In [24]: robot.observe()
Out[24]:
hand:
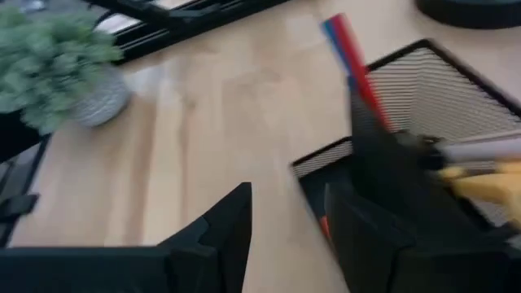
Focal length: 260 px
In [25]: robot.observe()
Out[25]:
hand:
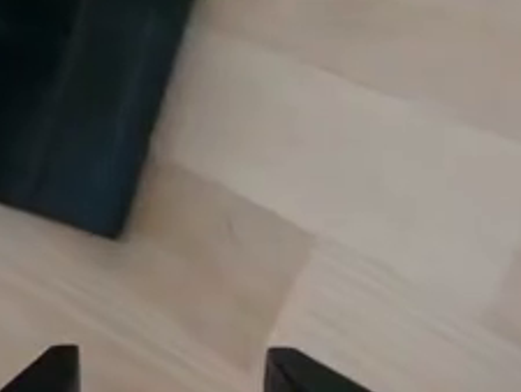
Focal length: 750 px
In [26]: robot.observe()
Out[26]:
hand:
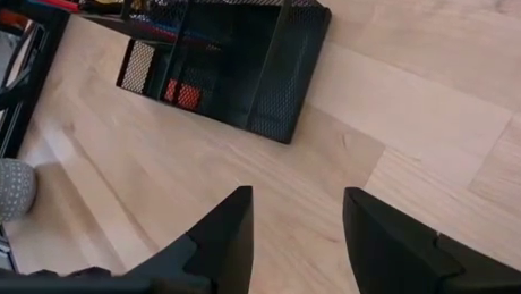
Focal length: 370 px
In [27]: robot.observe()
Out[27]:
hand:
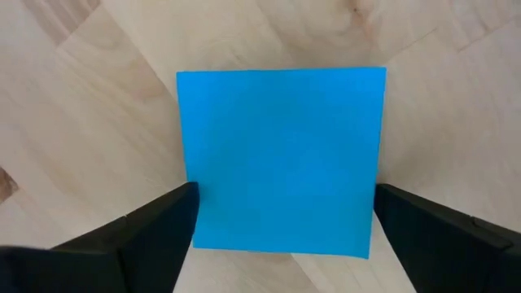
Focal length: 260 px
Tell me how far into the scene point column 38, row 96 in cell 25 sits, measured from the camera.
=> 29.8 cm
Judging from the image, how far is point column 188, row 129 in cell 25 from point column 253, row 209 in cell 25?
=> 4.0 cm
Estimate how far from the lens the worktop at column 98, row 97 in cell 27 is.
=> 11.0 cm
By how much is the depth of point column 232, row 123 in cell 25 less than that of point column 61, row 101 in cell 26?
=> 28.6 cm
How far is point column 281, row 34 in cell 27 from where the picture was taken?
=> 9.5 cm
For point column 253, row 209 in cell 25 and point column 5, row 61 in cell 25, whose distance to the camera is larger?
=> point column 5, row 61 in cell 25
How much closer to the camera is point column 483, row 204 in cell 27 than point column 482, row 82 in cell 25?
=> 13.0 cm
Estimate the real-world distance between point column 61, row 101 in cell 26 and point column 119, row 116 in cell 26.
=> 17.4 cm
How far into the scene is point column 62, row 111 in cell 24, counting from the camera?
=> 29.6 cm
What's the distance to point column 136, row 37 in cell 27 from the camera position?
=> 10.1 cm
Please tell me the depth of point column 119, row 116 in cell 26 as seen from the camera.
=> 43.6 cm
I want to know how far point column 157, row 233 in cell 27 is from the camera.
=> 7.2 cm
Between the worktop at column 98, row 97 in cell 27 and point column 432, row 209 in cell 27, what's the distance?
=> 13.1 cm
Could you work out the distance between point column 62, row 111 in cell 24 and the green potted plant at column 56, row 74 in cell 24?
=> 4.3 cm
